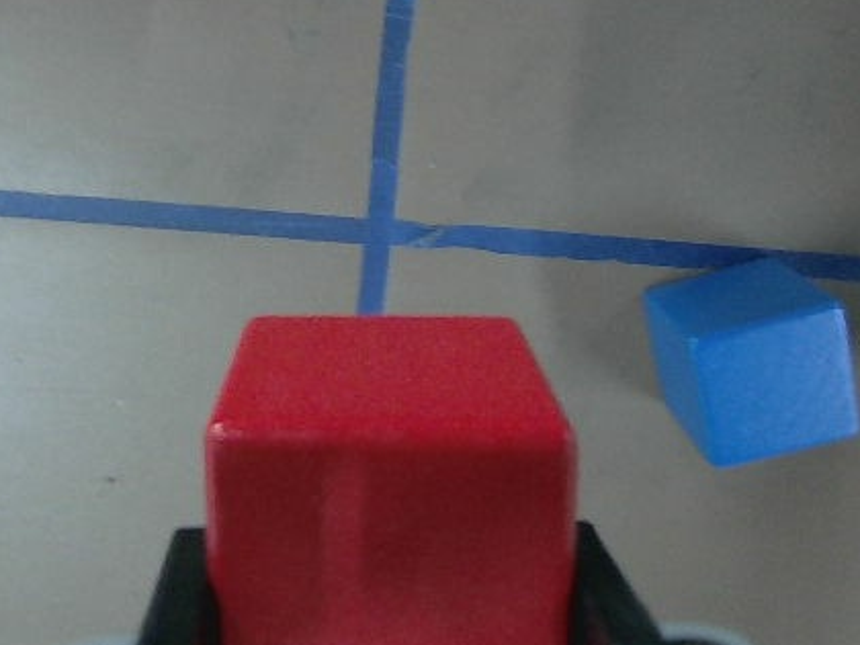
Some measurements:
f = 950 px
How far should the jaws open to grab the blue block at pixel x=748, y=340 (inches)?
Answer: 2.5 inches
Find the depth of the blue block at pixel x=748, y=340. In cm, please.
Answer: 30.3 centimetres
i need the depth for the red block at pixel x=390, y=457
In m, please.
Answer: 0.129 metres
